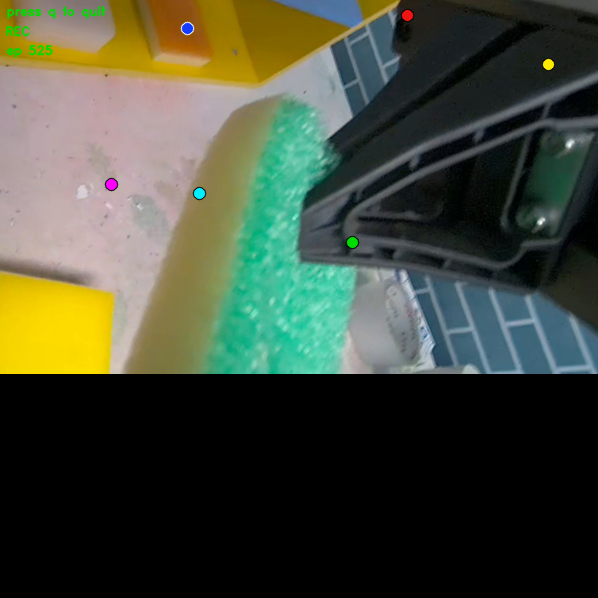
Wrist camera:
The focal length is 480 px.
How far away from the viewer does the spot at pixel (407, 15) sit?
The camera is 0.146 meters from the spot at pixel (407, 15).

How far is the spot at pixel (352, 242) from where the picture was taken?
Approximately 0.113 meters.

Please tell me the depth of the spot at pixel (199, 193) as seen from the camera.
The spot at pixel (199, 193) sits about 0.097 meters away.

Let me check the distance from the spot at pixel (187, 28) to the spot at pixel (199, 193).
They're about 0.382 meters apart.

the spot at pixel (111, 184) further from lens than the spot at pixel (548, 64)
yes

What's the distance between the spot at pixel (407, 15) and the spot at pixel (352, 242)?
Around 0.068 meters, point to point.

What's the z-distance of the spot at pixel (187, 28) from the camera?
It's roughly 0.442 meters from the lens.

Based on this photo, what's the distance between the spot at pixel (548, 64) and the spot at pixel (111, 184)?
Around 0.314 meters, point to point.

